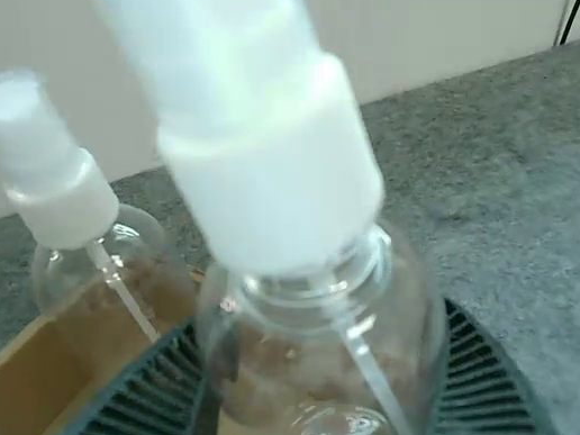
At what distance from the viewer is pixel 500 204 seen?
246 millimetres

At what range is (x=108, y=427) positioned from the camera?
0.08 meters

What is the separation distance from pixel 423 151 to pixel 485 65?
0.334 ft

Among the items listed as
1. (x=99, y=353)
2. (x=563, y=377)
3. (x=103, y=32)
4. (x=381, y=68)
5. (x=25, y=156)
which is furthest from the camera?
(x=381, y=68)

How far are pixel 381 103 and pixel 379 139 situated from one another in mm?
42

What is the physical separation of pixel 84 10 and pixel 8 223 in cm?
14.8

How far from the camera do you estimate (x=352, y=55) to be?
1.020 ft

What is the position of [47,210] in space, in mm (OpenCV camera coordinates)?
(-56, -2, 119)

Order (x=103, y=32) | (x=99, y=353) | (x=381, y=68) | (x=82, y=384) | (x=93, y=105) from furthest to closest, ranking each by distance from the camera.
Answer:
(x=381, y=68) → (x=93, y=105) → (x=103, y=32) → (x=82, y=384) → (x=99, y=353)

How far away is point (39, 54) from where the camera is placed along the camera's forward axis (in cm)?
26.7

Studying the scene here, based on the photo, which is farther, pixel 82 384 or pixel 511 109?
pixel 511 109

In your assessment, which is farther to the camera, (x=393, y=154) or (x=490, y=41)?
(x=490, y=41)

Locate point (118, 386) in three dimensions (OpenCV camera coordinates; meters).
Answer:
(-0.030, 0.030, 0.090)

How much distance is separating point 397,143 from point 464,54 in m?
0.09

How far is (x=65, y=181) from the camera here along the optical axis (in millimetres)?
117

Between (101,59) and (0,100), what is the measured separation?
189mm

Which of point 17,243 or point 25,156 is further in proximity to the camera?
point 17,243

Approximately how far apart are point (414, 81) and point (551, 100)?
0.08 m

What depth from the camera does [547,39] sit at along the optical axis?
13.42 inches

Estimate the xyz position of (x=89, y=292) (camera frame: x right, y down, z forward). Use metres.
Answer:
(-0.054, 0.020, 0.138)

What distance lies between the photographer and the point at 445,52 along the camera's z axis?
0.33 metres

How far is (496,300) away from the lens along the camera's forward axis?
213 millimetres

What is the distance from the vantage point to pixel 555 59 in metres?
0.33
